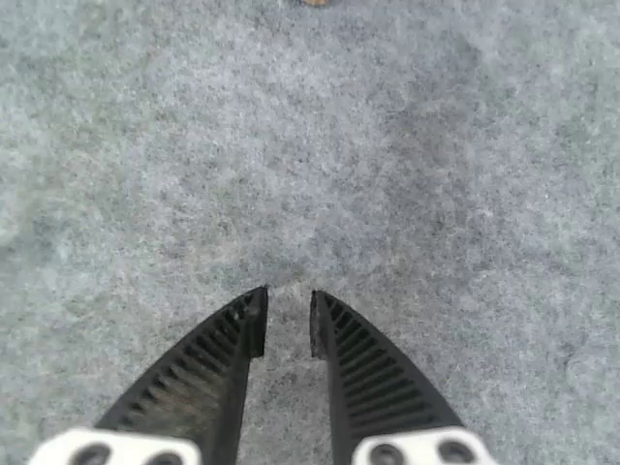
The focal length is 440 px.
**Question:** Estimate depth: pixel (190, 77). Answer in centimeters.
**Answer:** Looks like 14.5 cm.

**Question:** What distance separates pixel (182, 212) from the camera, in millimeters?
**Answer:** Depth: 139 mm.

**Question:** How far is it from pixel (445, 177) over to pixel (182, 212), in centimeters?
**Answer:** approx 9.2 cm

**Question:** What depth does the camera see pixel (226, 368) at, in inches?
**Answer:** Close to 3.7 in.

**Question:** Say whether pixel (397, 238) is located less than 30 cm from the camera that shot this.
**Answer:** yes

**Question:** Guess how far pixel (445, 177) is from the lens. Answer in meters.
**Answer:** Around 0.157 m.

